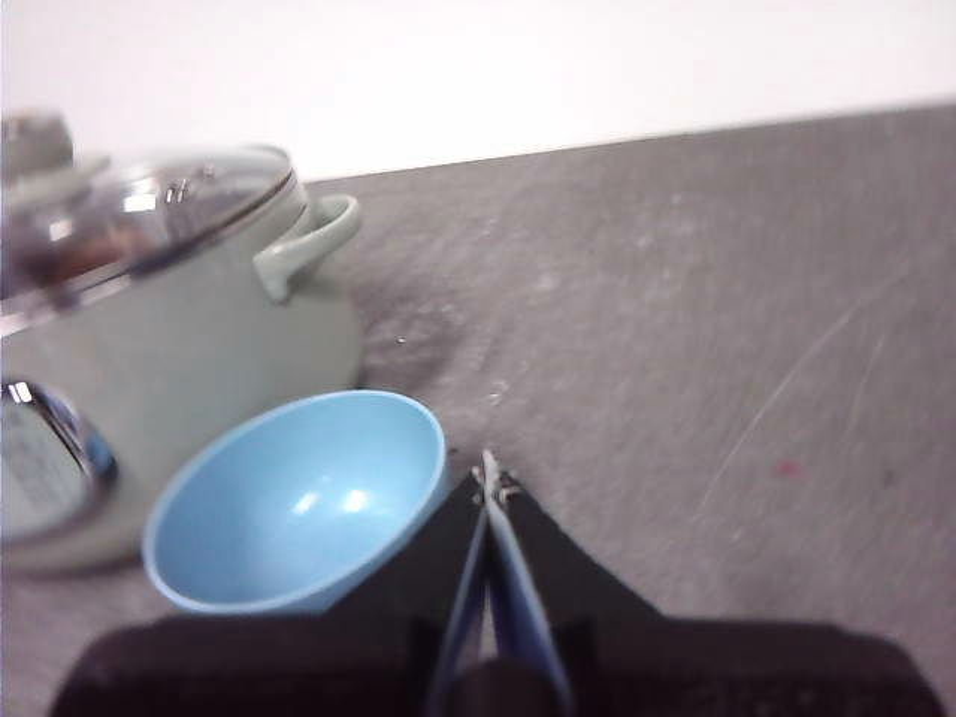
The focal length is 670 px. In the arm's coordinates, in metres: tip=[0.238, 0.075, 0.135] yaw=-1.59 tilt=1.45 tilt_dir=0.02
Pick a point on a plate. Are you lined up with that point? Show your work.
Plate: pixel (300, 501)
Spot straight below the gripper: below the image
Gap right in the image ≈ -0.114 m
Gap up in the image ≈ 0.139 m
Image right, in the arm's axes = (cos(yaw), sin(yaw)) = (cos(-1.59), sin(-1.59)) = (-0.019, -1.000)
Image up, in the arm's axes = (-sin(yaw), cos(yaw)) = (1.000, -0.019)
Move = gap right · image right + gap up · image up = -0.114 · (-0.019, -1.000) + 0.139 · (1.000, -0.019) = (0.141, 0.111) m
Target = tip + move = (0.238, 0.075) + (0.141, 0.111) = (0.379, 0.186) m
Length of the move = √(0.141² + 0.111²) = 0.179 m
Lined up (within 0.02 m)? 0.179 ≥ 0.02, so no
